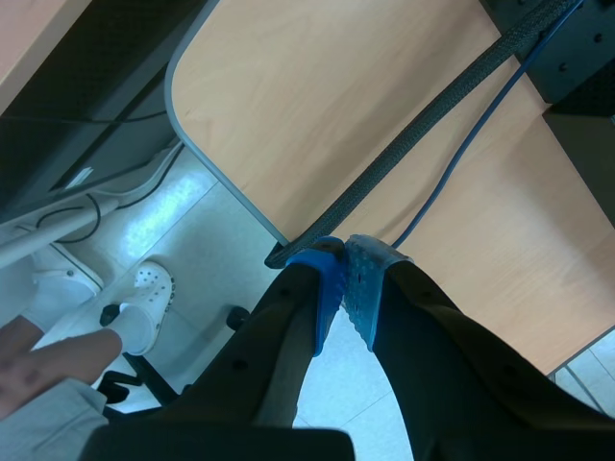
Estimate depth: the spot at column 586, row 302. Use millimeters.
362
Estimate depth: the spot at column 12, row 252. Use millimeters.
748
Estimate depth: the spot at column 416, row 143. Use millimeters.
287
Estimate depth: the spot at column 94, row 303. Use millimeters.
1162
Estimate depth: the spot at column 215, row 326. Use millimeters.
1186
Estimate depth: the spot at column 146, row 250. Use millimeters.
1104
